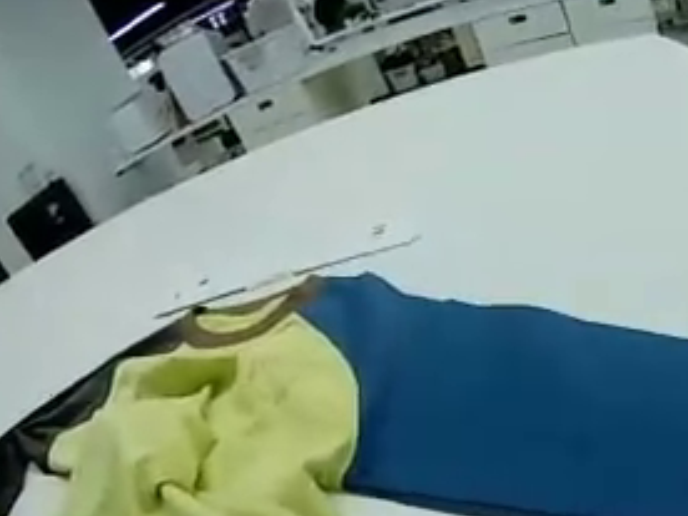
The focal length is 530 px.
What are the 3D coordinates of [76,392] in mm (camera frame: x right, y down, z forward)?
(-259, 122, 448)

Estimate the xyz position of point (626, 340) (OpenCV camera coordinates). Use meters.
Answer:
(0.151, 0.038, 0.248)

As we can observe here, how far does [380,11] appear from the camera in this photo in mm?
5276

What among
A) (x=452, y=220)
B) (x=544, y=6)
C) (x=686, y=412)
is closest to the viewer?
(x=686, y=412)

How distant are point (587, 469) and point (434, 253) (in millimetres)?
236

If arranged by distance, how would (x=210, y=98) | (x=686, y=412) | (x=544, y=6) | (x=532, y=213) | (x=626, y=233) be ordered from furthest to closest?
(x=210, y=98) > (x=544, y=6) > (x=532, y=213) > (x=626, y=233) > (x=686, y=412)

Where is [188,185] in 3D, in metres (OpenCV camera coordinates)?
(-0.336, -0.166, 1.110)

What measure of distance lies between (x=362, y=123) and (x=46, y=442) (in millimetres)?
716

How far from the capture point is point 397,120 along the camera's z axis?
0.82 metres

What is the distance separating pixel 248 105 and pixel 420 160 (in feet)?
6.04

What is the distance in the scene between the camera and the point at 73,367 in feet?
1.74

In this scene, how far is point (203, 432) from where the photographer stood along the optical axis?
0.29m

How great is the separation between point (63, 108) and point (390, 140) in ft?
8.62

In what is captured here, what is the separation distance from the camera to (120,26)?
5418 millimetres

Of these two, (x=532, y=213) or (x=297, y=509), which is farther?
(x=532, y=213)

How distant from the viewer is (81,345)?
0.58 meters

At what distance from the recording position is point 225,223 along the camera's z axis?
71.9 cm

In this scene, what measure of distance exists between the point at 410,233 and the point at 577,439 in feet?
0.88

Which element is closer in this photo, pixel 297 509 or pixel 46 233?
pixel 297 509

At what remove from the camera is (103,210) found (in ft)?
8.93

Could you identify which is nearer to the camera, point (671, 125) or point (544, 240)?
point (544, 240)

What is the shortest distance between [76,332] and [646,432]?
2.152 feet

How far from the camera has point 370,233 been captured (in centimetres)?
48.9
